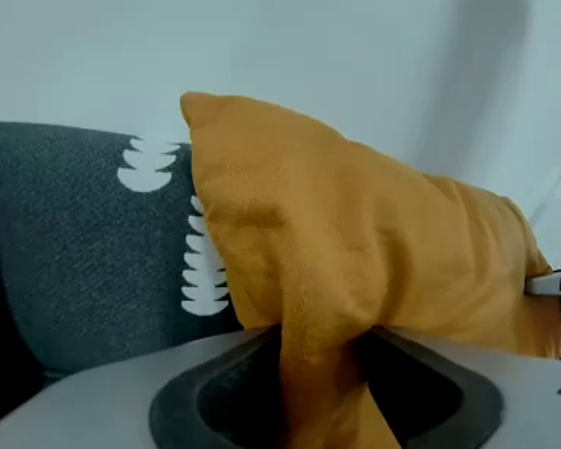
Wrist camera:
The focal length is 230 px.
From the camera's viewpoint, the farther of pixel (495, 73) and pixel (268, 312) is pixel (495, 73).
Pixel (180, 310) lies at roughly 22.9 cm from the camera.
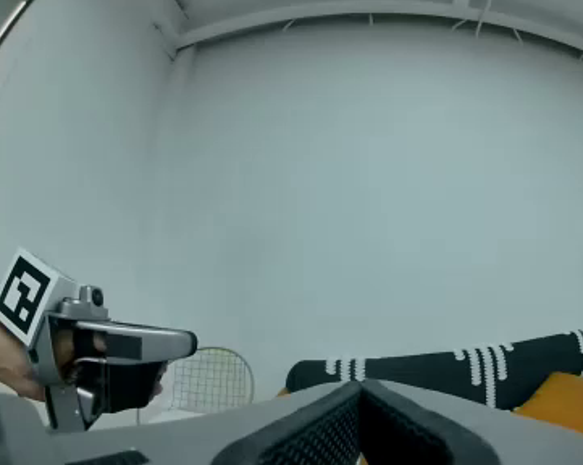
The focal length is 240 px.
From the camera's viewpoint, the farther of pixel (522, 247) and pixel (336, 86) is pixel (336, 86).
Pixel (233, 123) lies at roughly 157.0 cm from the camera.
